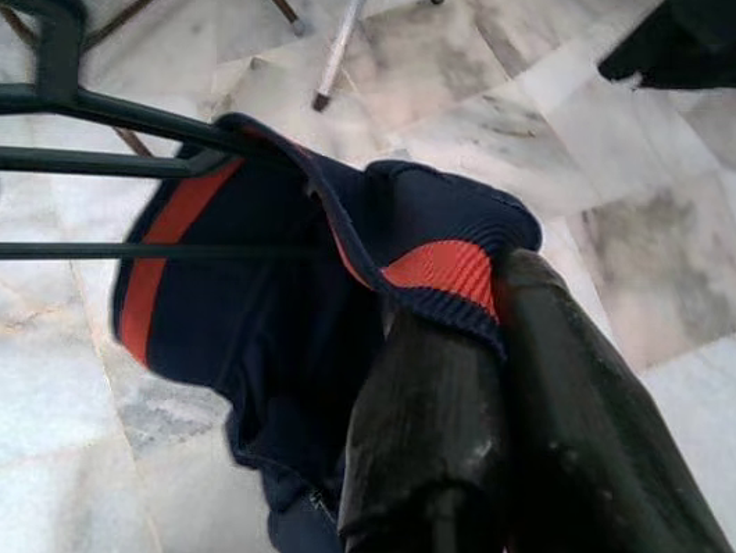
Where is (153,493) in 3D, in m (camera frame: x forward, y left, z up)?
(0.766, 0.289, -0.294)

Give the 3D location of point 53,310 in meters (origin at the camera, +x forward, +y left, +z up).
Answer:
(0.876, 0.480, -0.052)

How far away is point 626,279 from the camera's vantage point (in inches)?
38.40

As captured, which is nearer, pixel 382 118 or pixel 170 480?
pixel 170 480

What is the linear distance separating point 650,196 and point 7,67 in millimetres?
1243

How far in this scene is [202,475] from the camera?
0.780m

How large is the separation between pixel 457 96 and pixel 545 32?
317 millimetres

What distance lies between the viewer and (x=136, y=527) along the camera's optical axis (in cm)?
74.5

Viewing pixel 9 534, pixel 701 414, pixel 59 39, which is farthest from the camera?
pixel 701 414

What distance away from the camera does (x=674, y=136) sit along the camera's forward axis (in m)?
1.156

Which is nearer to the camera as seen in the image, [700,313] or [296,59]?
[700,313]

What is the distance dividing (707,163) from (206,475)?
1.108 m

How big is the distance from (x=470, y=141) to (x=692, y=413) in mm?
620

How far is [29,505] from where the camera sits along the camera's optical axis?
29.43 inches

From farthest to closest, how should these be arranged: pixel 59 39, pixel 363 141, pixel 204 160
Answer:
pixel 363 141, pixel 204 160, pixel 59 39

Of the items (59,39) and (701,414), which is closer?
(59,39)

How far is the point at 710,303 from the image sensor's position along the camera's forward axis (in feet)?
3.171

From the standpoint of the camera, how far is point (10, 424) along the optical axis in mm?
796

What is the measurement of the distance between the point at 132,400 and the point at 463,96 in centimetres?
83.8

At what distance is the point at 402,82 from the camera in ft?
3.806

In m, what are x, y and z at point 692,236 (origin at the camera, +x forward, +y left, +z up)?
(1.033, -0.611, 0.075)

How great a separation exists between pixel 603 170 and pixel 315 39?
65.0cm

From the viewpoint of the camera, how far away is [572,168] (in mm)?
1087
